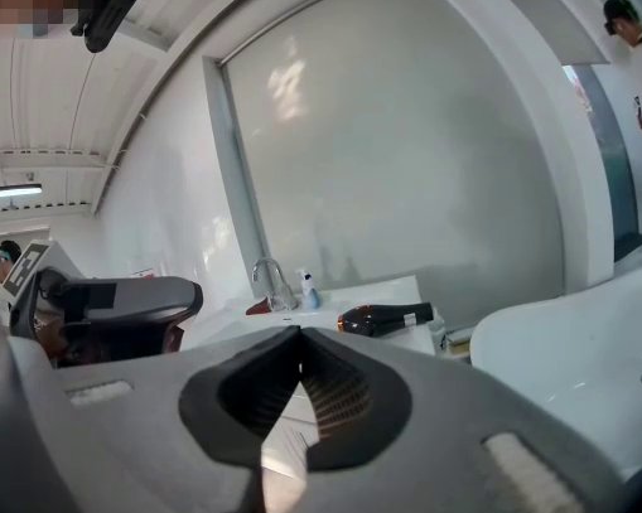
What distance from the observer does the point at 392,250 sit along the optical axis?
2.913ft

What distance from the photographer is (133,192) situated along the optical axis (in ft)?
4.934

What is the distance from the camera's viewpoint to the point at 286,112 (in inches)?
35.72

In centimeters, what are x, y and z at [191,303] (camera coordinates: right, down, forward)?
(-9.3, 3.6, 12.0)

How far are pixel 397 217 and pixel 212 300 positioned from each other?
4.181 ft

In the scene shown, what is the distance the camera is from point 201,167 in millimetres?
1007

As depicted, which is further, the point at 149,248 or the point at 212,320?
the point at 149,248

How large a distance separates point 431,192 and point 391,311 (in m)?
0.604

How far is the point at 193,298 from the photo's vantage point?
0.122m

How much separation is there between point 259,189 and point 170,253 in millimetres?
1027

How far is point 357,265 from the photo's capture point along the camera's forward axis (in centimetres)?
95.8

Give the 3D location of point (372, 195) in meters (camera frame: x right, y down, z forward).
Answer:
(0.248, -0.281, 0.868)

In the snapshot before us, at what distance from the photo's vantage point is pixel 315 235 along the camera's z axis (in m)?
1.002

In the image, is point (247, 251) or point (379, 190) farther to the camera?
point (247, 251)

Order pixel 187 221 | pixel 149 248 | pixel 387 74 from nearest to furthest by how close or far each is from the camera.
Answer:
1. pixel 387 74
2. pixel 187 221
3. pixel 149 248

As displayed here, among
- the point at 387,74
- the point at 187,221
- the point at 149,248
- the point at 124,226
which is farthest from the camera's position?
the point at 124,226

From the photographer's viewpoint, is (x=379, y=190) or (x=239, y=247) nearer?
(x=379, y=190)

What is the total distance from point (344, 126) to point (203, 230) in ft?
3.465

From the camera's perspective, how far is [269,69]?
2.860 ft

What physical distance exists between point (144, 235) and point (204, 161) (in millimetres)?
1301

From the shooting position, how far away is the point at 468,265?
0.786m

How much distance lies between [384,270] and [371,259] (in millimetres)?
82

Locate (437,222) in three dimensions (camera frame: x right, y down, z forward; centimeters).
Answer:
(52.4, -14.2, 79.8)
